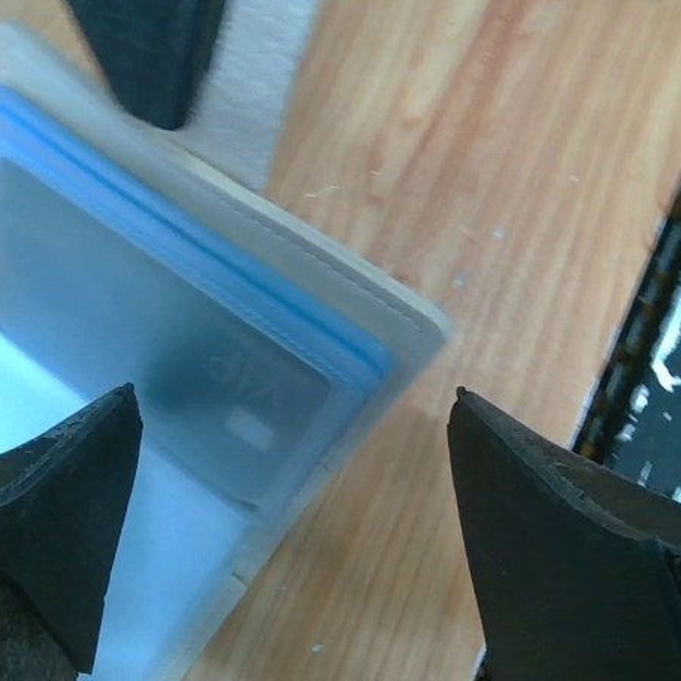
(1) Left of the end effector or right of it, where's the dark credit card at (x=172, y=360)?
A) right
B) left
Solution: B) left
(2) how far the card holder at (x=150, y=308) from gripper fingers
A) 8 cm
B) 4 cm
Solution: B) 4 cm
